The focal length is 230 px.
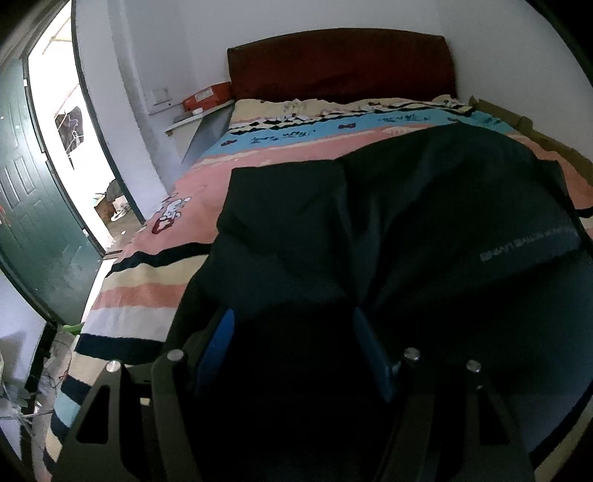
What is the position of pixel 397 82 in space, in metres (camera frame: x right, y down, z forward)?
(0.638, -1.024, 0.995)

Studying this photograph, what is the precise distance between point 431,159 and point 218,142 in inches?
41.12

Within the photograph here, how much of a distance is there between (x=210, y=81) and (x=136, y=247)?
1.403m

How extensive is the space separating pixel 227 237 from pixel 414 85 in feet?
5.044

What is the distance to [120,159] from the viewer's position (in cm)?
84.6

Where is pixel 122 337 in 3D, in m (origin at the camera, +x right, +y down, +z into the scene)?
(-0.230, 0.118, 0.226)

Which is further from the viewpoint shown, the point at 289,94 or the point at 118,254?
the point at 118,254

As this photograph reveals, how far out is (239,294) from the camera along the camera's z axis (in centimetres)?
13.6

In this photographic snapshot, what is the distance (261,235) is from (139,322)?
0.225 meters

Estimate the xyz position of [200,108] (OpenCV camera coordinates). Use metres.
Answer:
(-0.488, -0.750, 0.956)

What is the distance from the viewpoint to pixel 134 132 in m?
0.768

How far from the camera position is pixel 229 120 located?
1.210m

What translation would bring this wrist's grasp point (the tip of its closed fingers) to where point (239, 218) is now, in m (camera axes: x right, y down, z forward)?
(-0.042, -0.060, 0.043)

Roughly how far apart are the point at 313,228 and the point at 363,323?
0.237ft

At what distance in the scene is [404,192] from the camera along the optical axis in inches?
5.56

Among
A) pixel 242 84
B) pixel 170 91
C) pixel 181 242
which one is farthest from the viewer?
pixel 242 84

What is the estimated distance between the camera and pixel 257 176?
195mm

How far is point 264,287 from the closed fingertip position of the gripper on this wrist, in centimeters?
2.1

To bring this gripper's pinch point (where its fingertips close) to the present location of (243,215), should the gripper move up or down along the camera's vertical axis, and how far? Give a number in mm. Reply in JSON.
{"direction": "up", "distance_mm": 62}

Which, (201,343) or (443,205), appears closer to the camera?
(201,343)

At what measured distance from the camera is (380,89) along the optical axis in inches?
41.01

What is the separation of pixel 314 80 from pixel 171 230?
1219 millimetres

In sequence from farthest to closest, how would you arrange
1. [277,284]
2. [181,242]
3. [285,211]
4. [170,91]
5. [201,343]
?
[170,91] → [181,242] → [285,211] → [277,284] → [201,343]

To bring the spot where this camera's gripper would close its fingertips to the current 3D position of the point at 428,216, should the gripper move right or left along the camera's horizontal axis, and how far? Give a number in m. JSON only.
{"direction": "right", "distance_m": 0.093}

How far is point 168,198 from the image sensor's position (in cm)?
55.2

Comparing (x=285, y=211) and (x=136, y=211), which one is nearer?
(x=285, y=211)

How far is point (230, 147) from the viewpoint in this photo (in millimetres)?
849
